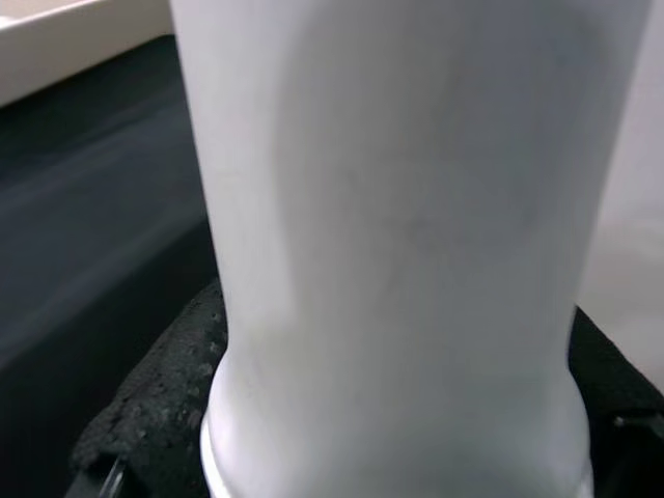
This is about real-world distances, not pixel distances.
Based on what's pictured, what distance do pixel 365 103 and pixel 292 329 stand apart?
0.108 feet

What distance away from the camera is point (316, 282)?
0.197ft

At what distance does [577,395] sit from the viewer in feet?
0.215

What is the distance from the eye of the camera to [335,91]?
5.2cm

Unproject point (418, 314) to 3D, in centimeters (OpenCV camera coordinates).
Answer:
(1.2, 1.0, 6.0)

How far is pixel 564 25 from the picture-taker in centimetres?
8.6

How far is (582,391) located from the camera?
0.208 ft

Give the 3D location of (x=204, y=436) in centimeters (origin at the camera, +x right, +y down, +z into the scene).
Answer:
(-1.9, 2.8, 6.1)

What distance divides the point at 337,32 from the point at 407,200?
22 mm

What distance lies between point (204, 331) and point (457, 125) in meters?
0.050

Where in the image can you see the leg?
(394, 250)

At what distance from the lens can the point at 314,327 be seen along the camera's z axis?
0.200 feet

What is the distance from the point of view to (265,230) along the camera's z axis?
0.203 feet

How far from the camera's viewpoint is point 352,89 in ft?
0.169
